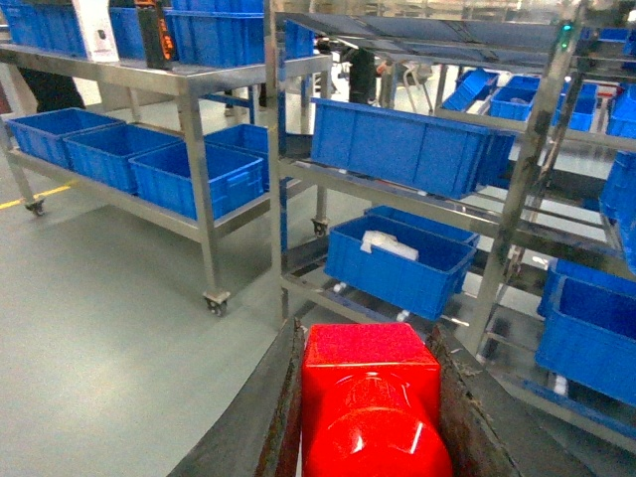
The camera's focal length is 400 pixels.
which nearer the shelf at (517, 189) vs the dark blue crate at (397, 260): the shelf
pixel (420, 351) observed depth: 0.088 metres
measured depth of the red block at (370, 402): 0.074 metres
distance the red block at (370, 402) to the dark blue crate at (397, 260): 1.158 metres
